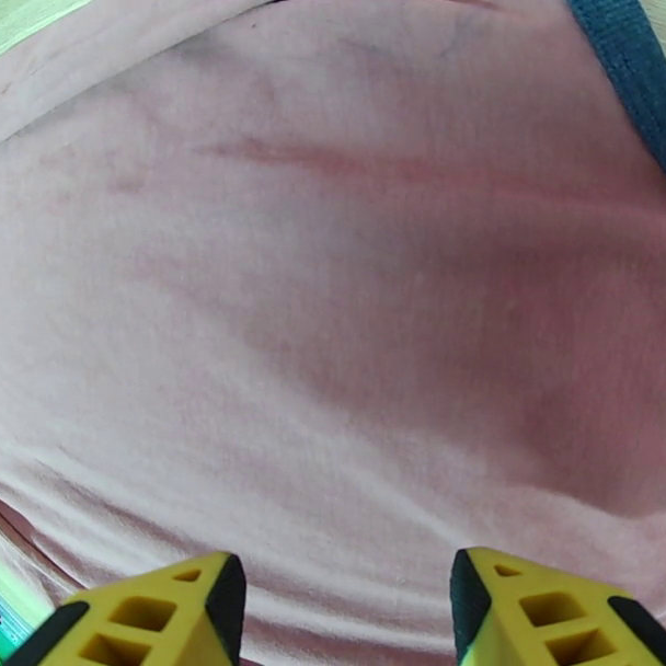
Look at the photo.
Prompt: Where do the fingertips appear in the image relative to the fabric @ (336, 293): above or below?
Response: below

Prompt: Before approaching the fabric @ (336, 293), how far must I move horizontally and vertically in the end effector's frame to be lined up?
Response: 0.3 centimeters left; 4.2 centimeters up

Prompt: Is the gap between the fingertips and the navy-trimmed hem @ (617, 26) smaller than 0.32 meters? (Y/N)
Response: Y

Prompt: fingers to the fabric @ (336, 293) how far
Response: 6.9 centimeters

